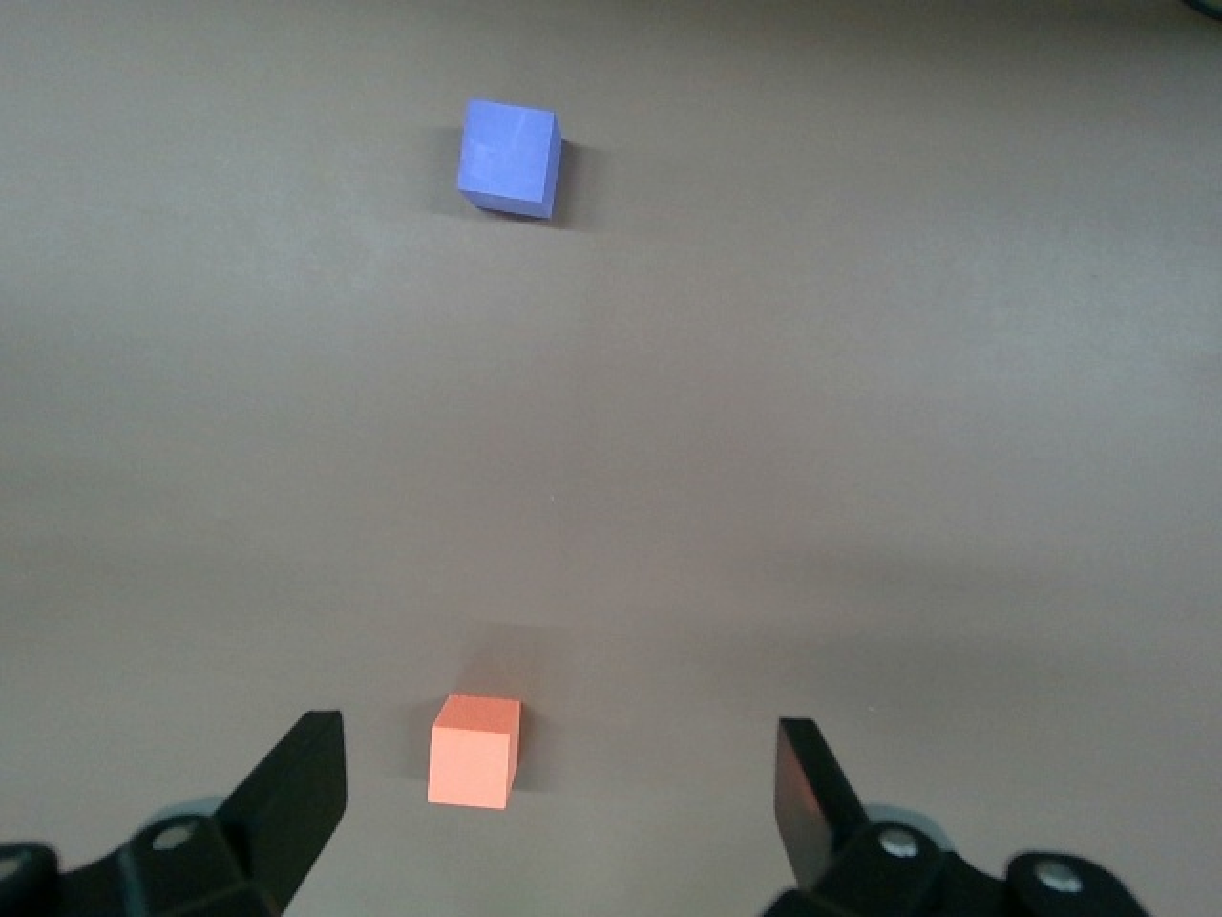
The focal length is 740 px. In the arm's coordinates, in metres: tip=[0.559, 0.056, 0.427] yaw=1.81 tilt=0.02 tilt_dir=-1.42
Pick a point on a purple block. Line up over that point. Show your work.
Purple block: at (510, 157)
Where the gripper would land: (607, 474)
Gap right in the image ≈ -0.062 m
Gap up in the image ≈ 0.228 m
Image right, in the arm's axes = (cos(yaw), sin(yaw)) = (cos(1.81), sin(1.81)) = (-0.237, 0.972)
Image up, in the arm's axes = (-sin(yaw), cos(yaw)) = (-0.972, -0.237)
Move = gap right × image right + gap up × image up = -0.062 × (-0.237, 0.972) + 0.228 × (-0.972, -0.237) = (-0.207, -0.114) m
Goal = tip + move = (0.559, 0.056) + (-0.207, -0.114) = (0.352, -0.058) m
Length of the move = √((-0.207)² + (-0.114)²) = 0.236 m
Lined up before moving (within 0.02 m)? 0.236 ≥ 0.02, so no
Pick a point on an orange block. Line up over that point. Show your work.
Orange block: at (474, 751)
Where the gripper would land: (607, 474)
Gap right in the image ≈ -0.103 m
Gap up in the image ≈ -0.207 m
Image right, in the arm's axes = (cos(yaw), sin(yaw)) = (cos(1.81), sin(1.81)) = (-0.237, 0.972)
Image up, in the arm's axes = (-sin(yaw), cos(yaw)) = (-0.972, -0.237)
Move = gap right × image right + gap up × image up = -0.103 × (-0.237, 0.972) + (-0.207) × (-0.972, -0.237) = (0.226, -0.051) m
Goal = tip + move = (0.559, 0.056) + (0.226, -0.051) = (0.785, 0.005) m
Length of the move = √(0.226² + (-0.051)²) = 0.232 m
Lined up before moving (within 0.02 m)? 0.232 ≥ 0.02, so no
